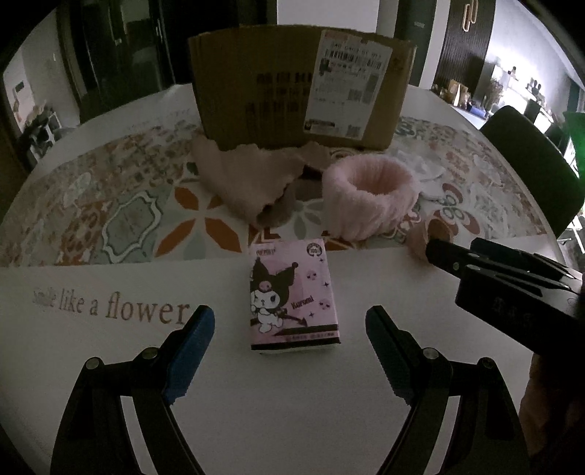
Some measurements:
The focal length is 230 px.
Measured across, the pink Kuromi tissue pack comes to 2.0 in.
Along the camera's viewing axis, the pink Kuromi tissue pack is 5.3 in out.
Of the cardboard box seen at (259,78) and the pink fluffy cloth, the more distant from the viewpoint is the cardboard box.
